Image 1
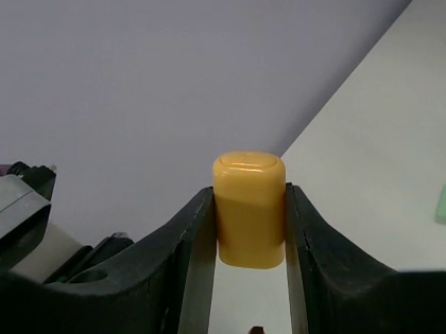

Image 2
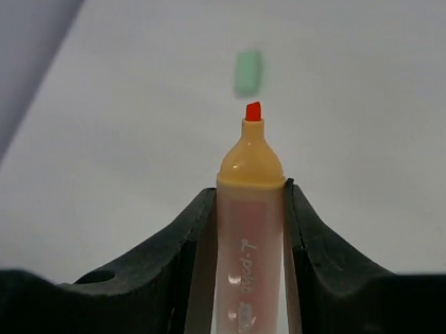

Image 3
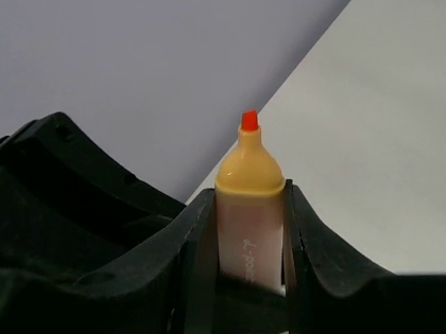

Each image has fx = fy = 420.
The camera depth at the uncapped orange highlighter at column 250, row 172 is 13.4 cm.
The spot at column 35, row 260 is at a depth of 13.9 cm.
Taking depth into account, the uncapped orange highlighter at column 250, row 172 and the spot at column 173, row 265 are 5.6 cm apart.
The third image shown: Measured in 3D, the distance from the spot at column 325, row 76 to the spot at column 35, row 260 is 49.4 cm.
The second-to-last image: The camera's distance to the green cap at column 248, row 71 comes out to 40.2 cm.
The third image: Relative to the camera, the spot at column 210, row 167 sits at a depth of 66.5 cm.
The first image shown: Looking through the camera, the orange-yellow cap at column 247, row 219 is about 13.7 cm away.
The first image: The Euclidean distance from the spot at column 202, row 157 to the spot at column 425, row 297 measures 64.2 cm.
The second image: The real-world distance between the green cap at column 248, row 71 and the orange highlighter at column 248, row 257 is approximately 28.5 cm.
